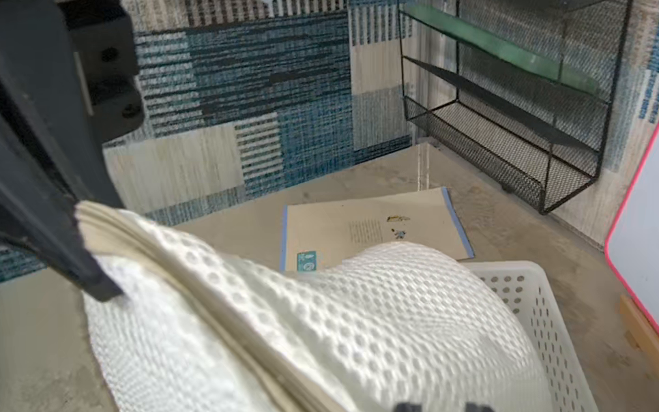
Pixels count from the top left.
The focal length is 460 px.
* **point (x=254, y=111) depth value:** 79.5 centimetres
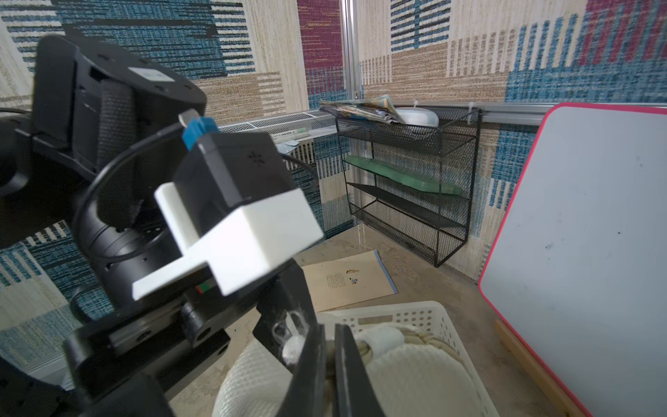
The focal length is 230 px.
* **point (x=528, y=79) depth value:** 39.7 centimetres
